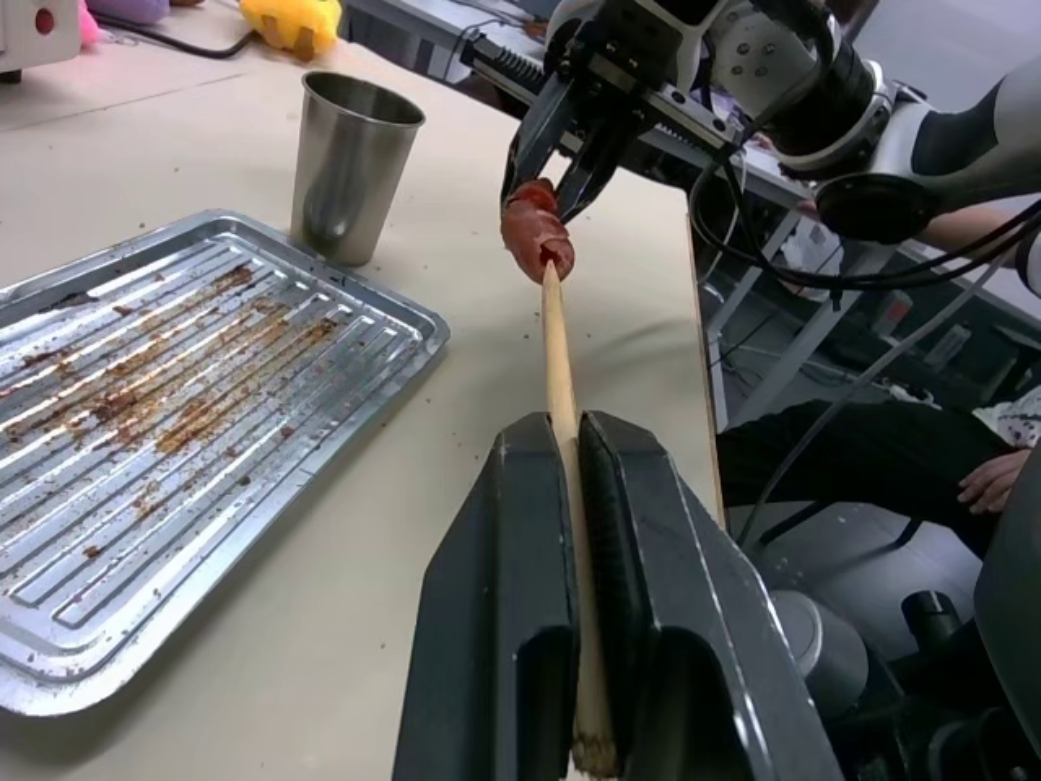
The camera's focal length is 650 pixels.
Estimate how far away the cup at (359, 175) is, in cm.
31.9
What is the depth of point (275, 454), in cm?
23.3
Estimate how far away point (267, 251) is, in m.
0.33
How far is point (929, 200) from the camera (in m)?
0.36
